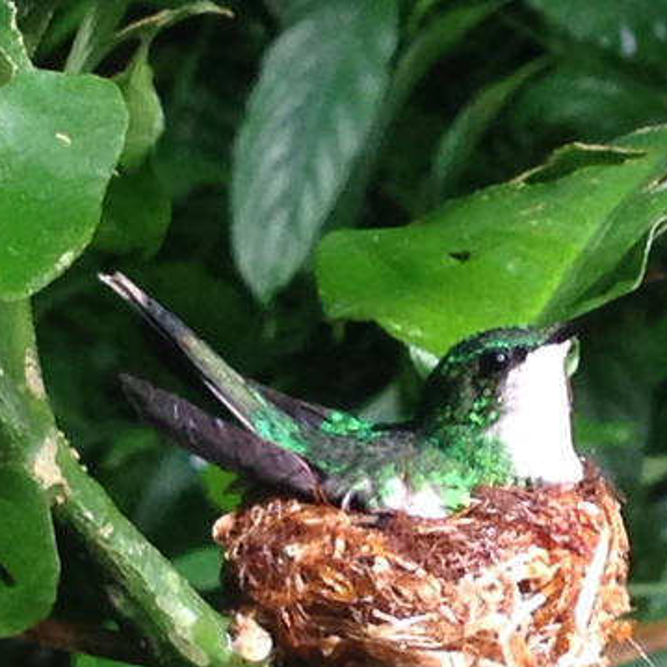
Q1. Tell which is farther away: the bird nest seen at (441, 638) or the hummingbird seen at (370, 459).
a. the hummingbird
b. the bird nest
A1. a

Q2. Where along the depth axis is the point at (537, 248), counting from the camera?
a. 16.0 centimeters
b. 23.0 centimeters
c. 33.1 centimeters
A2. b

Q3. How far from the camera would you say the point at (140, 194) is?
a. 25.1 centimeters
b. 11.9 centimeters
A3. a

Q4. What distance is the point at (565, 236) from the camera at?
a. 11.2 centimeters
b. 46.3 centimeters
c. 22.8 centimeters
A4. c

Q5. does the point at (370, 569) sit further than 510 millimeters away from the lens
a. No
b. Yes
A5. a

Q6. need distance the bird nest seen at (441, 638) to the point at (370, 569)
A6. 1.5 centimeters

